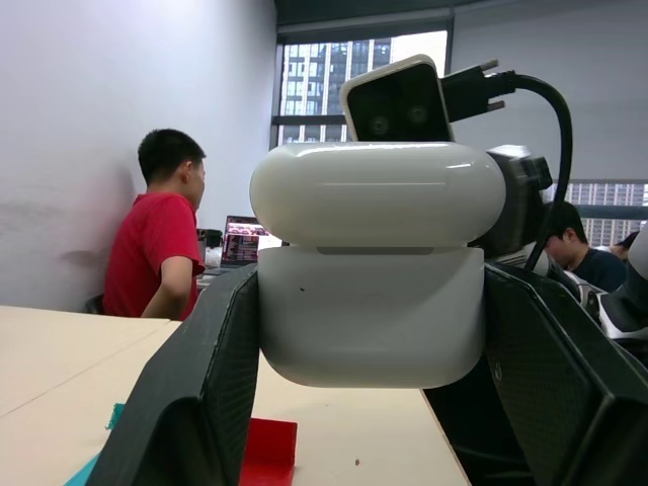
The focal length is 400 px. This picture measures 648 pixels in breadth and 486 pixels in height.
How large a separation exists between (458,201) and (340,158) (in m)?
0.03

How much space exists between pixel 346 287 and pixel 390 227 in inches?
0.65

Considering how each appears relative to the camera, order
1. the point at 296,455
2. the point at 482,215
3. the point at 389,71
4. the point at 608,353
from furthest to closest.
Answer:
the point at 296,455 > the point at 389,71 > the point at 482,215 > the point at 608,353

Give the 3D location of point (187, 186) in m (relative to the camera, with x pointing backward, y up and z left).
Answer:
(-1.217, 0.178, 0.415)

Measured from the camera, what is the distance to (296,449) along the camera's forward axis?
13.51 inches

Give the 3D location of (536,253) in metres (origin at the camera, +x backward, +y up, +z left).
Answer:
(-0.192, -0.004, -0.103)

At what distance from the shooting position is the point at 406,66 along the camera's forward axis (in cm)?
17.4

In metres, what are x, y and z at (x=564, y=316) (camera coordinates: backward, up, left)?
(-0.067, -0.012, -0.041)

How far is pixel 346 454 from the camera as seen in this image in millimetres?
343

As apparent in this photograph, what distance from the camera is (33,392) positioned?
1.370 feet

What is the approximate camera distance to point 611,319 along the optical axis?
332 millimetres

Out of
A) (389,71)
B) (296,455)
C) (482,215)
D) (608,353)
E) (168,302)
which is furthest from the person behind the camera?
(168,302)

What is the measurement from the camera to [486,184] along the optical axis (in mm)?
81

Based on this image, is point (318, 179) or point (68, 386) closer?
point (318, 179)

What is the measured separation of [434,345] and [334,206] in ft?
0.12

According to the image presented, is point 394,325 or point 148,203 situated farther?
point 148,203

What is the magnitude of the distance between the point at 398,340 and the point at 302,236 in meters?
0.03

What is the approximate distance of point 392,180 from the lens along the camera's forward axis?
0.261 ft

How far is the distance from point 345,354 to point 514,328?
0.114ft

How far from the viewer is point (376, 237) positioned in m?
0.08

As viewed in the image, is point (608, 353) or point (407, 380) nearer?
point (608, 353)

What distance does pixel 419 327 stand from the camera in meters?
0.09
